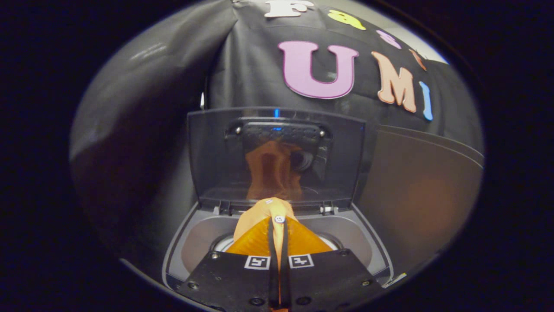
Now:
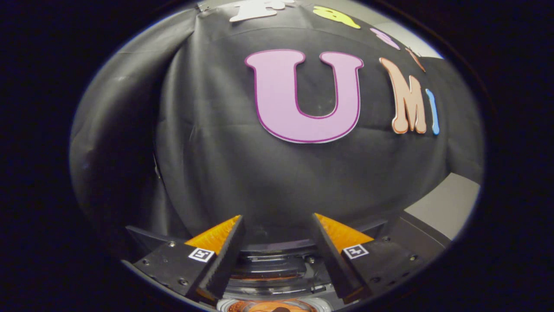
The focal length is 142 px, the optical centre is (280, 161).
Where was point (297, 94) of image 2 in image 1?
[311, 69]
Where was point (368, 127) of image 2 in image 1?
[360, 94]
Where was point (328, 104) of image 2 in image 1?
[332, 76]
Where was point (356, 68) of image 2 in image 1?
[353, 57]
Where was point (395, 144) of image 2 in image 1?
[384, 112]
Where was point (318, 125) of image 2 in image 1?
[324, 88]
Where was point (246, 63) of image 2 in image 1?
[278, 47]
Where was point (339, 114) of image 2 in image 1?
[338, 83]
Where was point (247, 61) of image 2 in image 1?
[279, 46]
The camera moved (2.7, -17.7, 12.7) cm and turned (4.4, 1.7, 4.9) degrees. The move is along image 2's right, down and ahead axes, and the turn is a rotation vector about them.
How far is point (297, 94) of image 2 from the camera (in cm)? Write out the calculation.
In image 1: (311, 69)
Lens distortion: too large to triangulate
Depth: about 29.9 cm
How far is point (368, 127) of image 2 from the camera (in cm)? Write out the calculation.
In image 1: (360, 94)
Lens distortion: too large to triangulate
Depth: about 32.2 cm
